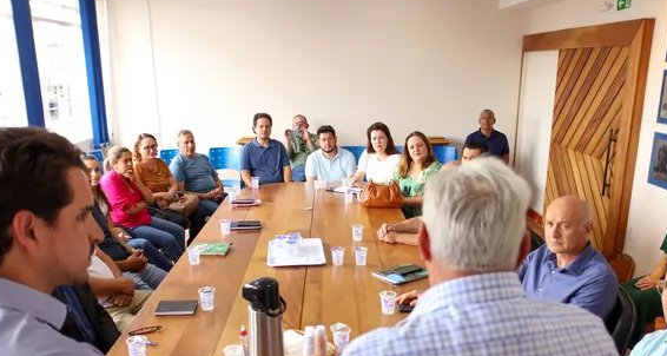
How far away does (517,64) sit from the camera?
674 centimetres

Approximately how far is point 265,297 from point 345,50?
5436 mm

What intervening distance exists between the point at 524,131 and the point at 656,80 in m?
2.73

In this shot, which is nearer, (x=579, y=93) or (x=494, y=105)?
(x=579, y=93)

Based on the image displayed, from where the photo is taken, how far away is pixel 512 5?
612 cm

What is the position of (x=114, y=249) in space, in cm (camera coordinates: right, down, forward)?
(-133, 43, 329)

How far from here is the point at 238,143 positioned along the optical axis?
6.60 m

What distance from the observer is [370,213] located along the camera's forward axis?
11.7ft

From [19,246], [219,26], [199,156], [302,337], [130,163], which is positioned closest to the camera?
[19,246]

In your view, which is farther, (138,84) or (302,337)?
(138,84)

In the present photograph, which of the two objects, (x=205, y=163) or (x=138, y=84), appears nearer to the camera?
(x=205, y=163)

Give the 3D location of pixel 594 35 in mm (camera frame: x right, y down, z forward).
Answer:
(2305, -1251, 4810)

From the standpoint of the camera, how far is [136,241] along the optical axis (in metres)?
3.73

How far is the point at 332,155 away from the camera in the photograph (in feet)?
16.3

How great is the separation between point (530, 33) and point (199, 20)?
3.96 metres

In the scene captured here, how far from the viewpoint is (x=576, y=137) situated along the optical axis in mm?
5264

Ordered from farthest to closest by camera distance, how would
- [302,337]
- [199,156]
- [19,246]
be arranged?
[199,156]
[302,337]
[19,246]

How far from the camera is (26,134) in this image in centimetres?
99

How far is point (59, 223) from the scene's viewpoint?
990 mm

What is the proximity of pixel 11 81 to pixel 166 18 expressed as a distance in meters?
2.05

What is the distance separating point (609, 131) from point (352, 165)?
2223 millimetres

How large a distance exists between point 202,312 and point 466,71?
547 centimetres

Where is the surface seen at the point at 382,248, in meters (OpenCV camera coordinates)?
(0.26, 0.37, 2.84)
